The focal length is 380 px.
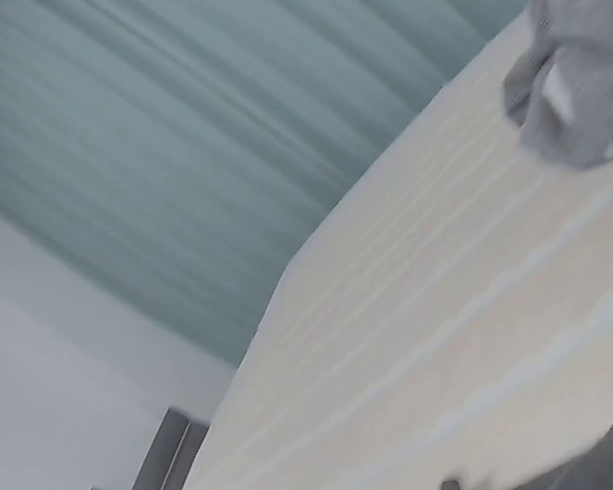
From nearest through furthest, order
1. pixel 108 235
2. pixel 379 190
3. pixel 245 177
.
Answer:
pixel 379 190 < pixel 245 177 < pixel 108 235

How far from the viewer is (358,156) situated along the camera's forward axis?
5.262 feet

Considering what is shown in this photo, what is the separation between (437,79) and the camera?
4.390 ft

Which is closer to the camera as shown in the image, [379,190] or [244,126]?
[379,190]

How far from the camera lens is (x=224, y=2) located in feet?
4.663

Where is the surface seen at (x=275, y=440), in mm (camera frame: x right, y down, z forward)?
(-49, 239, 455)

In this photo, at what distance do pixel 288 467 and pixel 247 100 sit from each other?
1.507m

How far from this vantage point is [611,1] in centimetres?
17.8

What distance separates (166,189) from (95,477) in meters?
1.753

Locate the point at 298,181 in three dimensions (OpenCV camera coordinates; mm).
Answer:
(-38, -275, 1753)

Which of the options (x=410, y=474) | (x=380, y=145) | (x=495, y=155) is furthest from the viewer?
(x=380, y=145)

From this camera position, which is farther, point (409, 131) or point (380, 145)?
point (380, 145)

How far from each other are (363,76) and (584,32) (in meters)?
1.326

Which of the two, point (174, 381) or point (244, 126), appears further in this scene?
point (174, 381)

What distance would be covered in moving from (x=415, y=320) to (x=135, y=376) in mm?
2457

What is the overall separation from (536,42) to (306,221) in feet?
5.143

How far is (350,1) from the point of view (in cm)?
129.8

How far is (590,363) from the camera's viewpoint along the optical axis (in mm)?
130

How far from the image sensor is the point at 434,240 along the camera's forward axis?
38.1cm

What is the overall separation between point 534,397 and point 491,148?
0.332 m

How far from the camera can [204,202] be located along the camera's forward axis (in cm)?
196.8

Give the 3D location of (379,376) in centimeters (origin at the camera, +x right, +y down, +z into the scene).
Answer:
(5.8, 10.8, 30.4)

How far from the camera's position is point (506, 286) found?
0.221 metres
